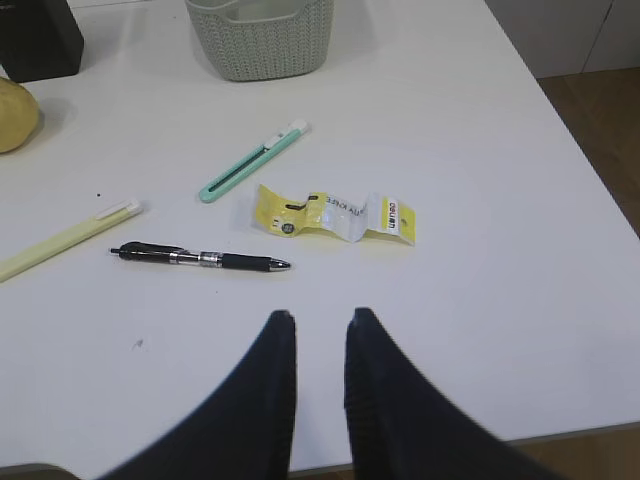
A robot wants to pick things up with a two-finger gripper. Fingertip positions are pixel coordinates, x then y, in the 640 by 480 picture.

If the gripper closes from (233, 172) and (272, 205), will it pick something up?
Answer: No

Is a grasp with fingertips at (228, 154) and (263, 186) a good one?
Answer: Yes

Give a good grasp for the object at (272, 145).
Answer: [[243, 152], [269, 171]]

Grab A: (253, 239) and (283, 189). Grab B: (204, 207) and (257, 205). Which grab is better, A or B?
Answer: A

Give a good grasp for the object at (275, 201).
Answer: [[255, 236], [276, 190]]

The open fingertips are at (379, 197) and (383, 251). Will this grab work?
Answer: Yes

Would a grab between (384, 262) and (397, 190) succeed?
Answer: Yes

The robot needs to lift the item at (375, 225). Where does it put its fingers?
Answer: [[366, 247], [405, 201]]

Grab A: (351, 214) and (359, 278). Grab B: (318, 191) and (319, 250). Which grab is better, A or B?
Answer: B

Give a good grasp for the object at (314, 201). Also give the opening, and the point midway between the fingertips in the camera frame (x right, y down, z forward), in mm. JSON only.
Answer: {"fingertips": [[312, 249], [332, 188]], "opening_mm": 67, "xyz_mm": [1, -3, 411]}

